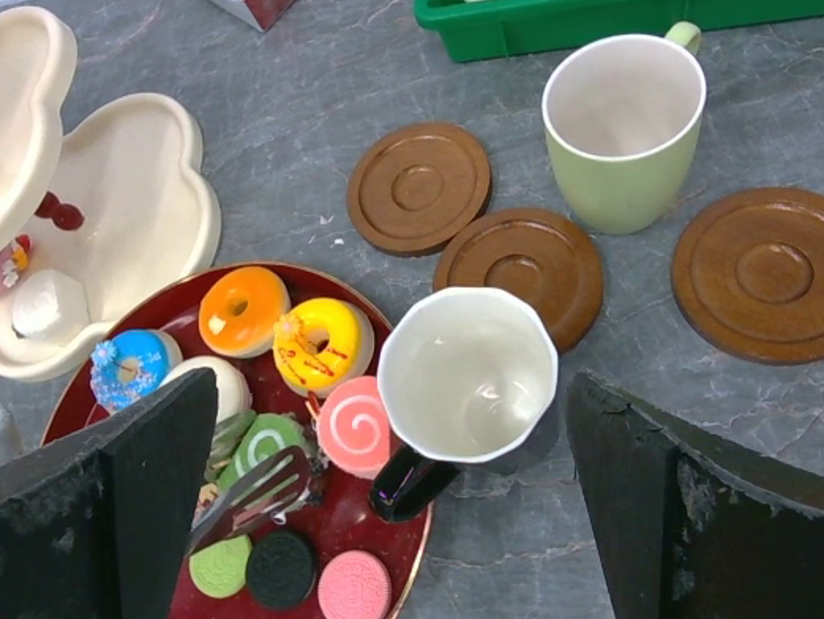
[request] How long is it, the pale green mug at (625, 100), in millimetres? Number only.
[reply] 111
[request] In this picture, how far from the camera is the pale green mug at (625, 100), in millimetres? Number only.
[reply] 368
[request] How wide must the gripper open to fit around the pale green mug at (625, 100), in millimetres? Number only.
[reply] 75
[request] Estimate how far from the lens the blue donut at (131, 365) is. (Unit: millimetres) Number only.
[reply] 445
